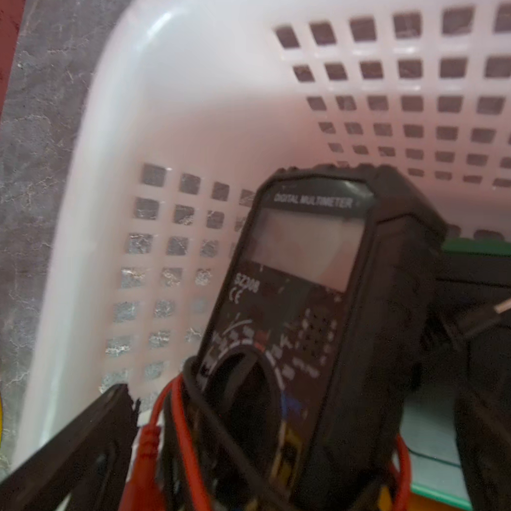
Robot, is the dark multimeter at column 309, row 349 under 4 cm from your finger tips?
Yes.
